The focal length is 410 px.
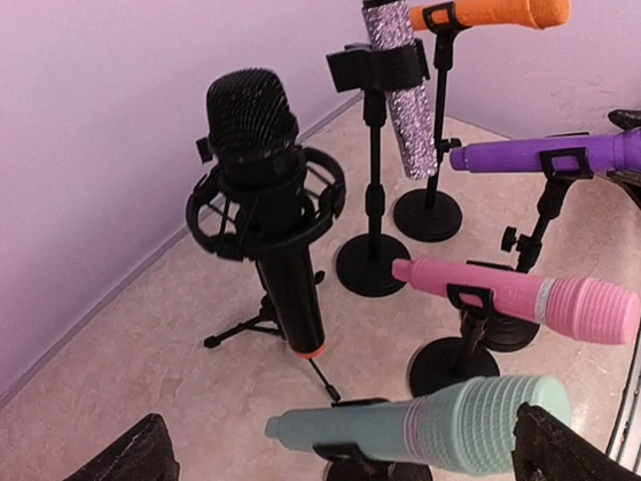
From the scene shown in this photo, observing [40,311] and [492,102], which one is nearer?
[40,311]

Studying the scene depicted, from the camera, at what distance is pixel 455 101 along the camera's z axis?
0.901 m

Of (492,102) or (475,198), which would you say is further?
(492,102)

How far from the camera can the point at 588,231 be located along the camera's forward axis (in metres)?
0.596

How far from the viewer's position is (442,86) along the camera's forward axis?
0.473 m

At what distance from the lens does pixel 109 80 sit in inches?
18.47

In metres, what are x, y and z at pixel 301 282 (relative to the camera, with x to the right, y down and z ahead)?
(-0.014, 0.029, 0.281)

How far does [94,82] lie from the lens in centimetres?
45.1

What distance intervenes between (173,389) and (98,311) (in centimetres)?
20.7

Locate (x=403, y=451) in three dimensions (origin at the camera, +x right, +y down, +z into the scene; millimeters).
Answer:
(39, 101, 173)

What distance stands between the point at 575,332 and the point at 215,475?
39.8 cm

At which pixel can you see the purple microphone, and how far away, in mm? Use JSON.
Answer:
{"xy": [503, 156], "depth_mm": 348}

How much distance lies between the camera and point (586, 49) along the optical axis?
24.24 inches

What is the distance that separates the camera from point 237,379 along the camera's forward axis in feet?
1.593

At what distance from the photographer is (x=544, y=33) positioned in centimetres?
65.6

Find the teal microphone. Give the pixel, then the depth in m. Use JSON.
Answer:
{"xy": [429, 426], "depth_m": 0.158}

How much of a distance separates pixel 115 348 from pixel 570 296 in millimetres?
561

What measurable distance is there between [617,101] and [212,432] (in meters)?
0.914

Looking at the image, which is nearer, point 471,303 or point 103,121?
point 471,303
